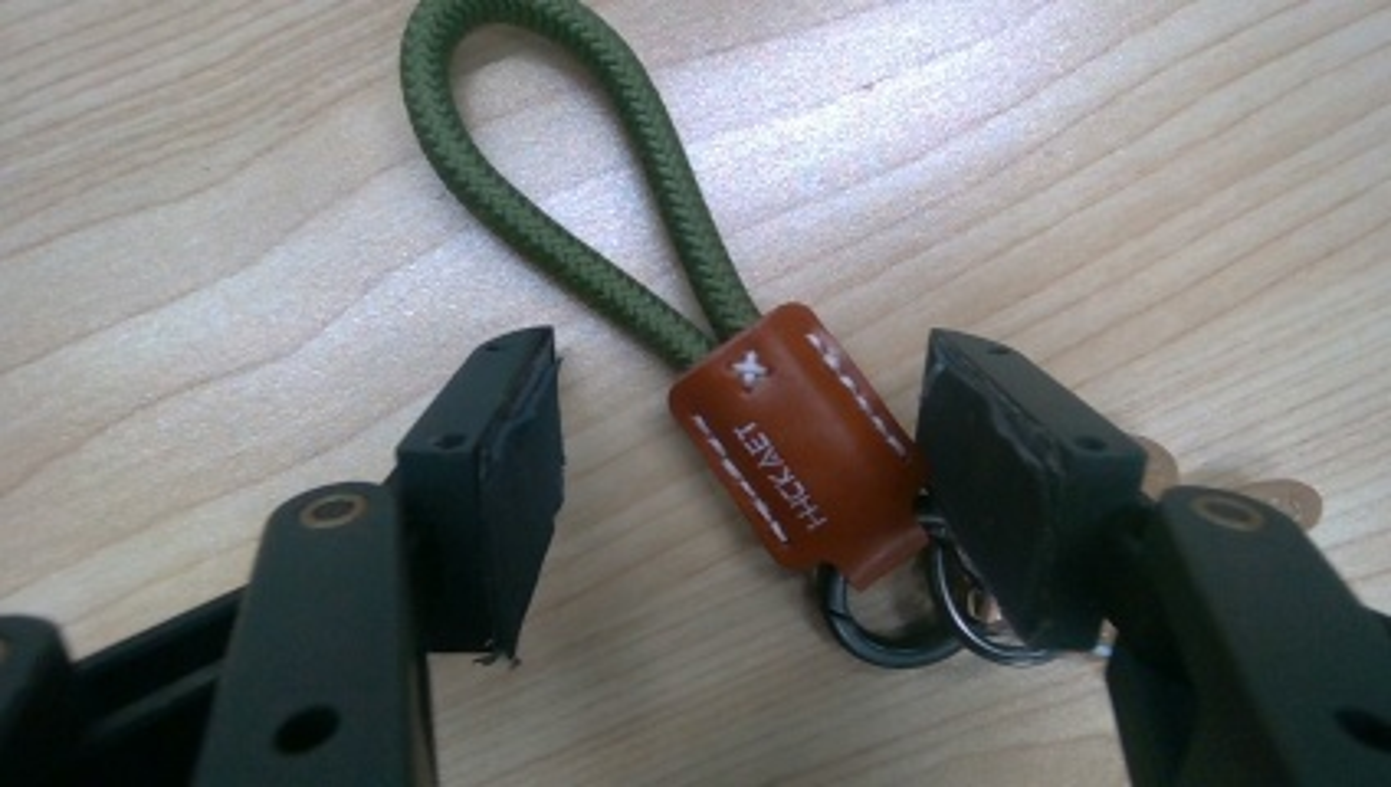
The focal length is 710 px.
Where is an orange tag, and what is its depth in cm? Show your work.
Location: (818, 467)
Edge pixels: (731, 343), (891, 567)
Apparent span = sqrt((891 - 731)^2 + (567 - 343)^2) = 275 px
True span: about 3.9 cm
Distance = focal length * true span / apparent span = 710 * 3.9 / 275 = 10.1 cm
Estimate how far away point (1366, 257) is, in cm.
11.8
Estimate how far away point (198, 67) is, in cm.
10.7
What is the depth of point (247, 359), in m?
0.106
